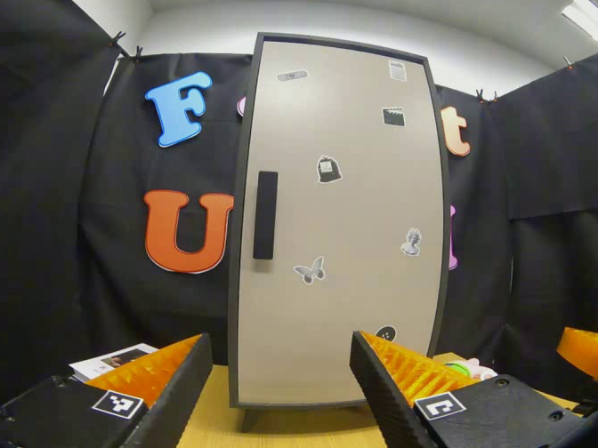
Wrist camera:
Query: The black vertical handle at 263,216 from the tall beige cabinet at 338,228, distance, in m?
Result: about 0.116 m
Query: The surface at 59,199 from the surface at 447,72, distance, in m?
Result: about 1.763 m
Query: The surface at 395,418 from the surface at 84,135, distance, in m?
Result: about 1.090 m
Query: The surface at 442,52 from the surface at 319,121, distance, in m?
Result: about 1.333 m
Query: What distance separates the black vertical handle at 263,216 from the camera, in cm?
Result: about 41.0 cm
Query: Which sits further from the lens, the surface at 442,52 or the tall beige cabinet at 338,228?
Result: the surface at 442,52
